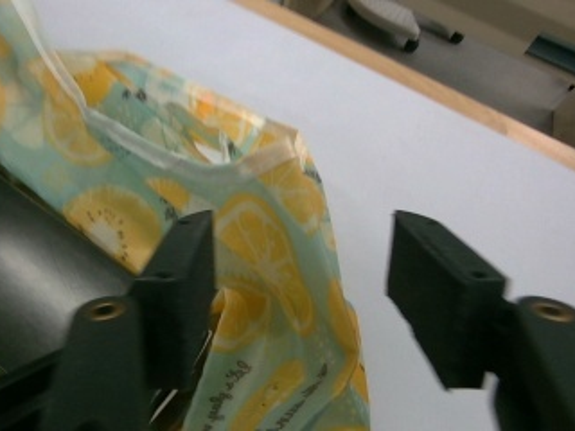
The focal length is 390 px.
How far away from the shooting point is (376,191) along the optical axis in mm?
278

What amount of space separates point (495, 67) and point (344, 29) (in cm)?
71.3

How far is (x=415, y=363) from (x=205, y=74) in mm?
257

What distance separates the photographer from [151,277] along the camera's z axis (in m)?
0.07

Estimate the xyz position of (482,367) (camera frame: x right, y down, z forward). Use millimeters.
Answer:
(38, 30, 77)

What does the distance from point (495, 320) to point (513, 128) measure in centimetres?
40.2

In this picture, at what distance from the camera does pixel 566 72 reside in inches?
45.82

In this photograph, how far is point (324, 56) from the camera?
0.37 m

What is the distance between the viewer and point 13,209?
145mm

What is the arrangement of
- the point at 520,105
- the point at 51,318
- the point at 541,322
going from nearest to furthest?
the point at 541,322 < the point at 51,318 < the point at 520,105

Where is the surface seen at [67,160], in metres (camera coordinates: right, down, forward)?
(-0.096, -0.024, 0.166)

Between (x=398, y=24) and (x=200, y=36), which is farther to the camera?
(x=398, y=24)

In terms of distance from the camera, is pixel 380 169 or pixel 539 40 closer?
pixel 380 169

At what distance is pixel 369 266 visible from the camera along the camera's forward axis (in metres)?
0.24

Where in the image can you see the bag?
[268,223]

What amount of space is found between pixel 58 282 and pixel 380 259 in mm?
175

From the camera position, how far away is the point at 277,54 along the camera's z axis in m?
0.36

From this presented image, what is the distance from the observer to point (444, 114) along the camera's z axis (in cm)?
36.0
